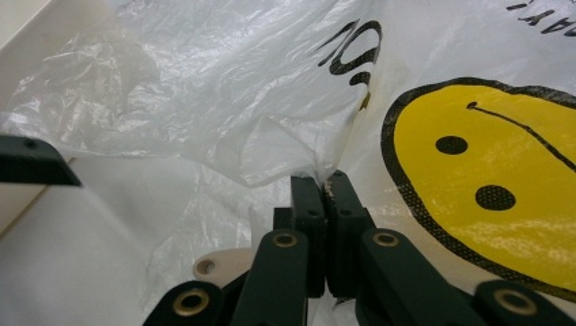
point (x=46, y=256) observed depth:
219 mm.
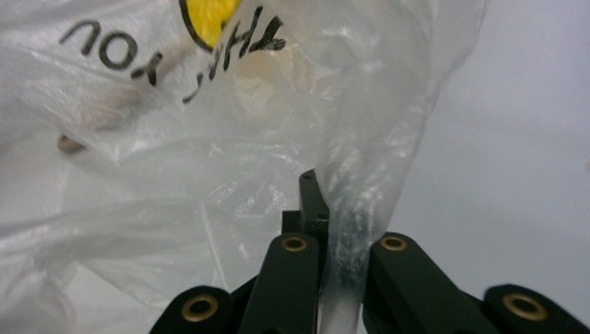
point (x=242, y=265) observed depth:
160 mm.
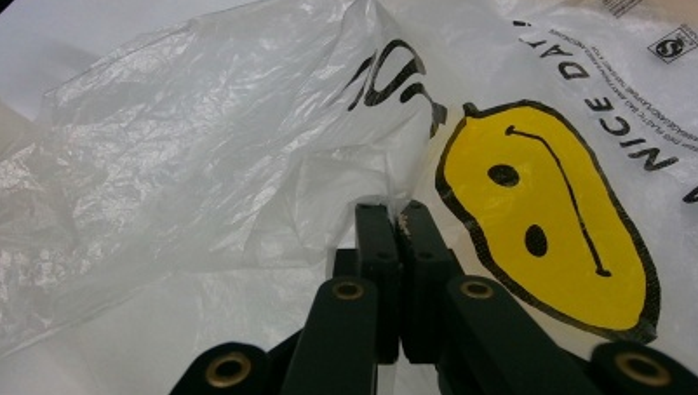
point (x=644, y=381) observed depth:
52 mm.
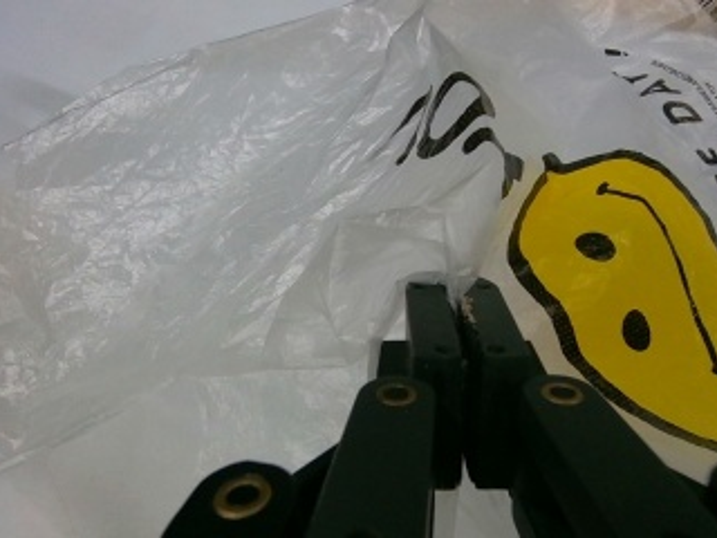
point (x=290, y=97) observed depth:
225 mm.
